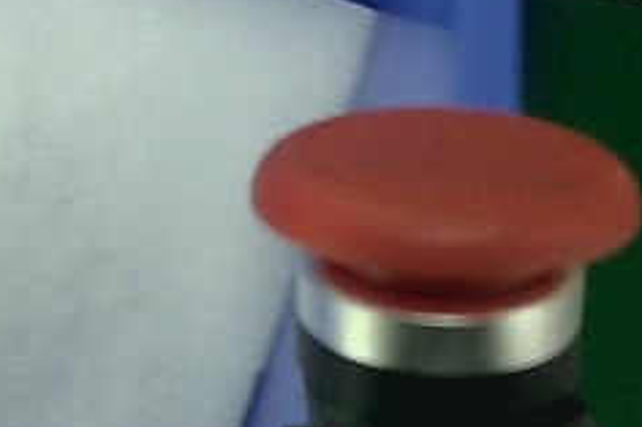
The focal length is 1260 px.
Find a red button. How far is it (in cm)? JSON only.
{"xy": [466, 205], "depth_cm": 11.8}
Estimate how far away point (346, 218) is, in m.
0.12
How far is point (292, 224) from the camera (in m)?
0.12
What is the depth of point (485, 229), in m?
0.12
